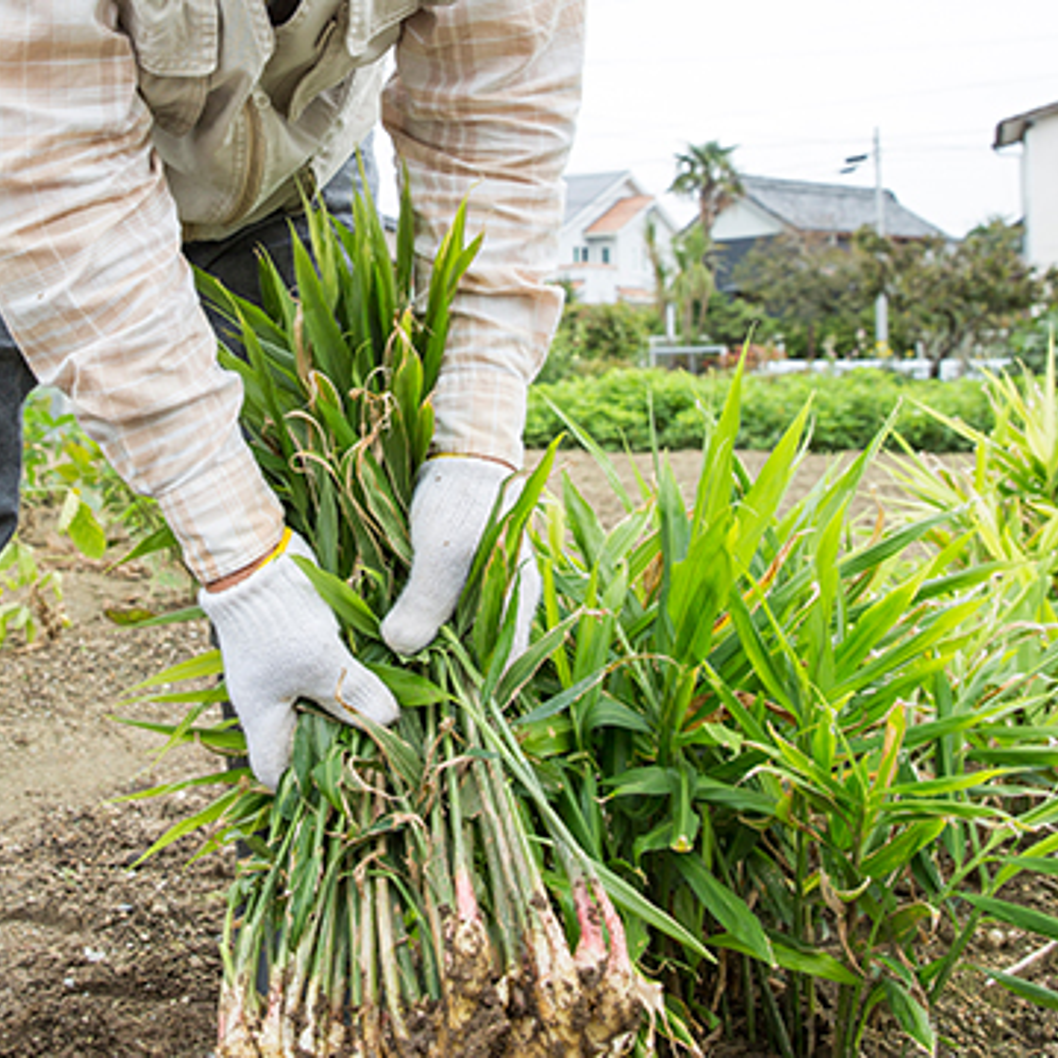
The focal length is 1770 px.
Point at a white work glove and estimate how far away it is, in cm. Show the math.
Location: (289, 659)
Edges: (254, 574), (286, 768)
Size in pixels = √((286 − 254)² + (768 − 574)²) = 197 px
Real size ≈ 14.3 cm
Distance from the camera = focal length × real size / size in pixels = 1770 × 14.3 / 197 = 128.5 cm
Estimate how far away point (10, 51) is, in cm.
122.9
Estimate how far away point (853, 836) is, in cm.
127.0
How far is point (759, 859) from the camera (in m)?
1.321
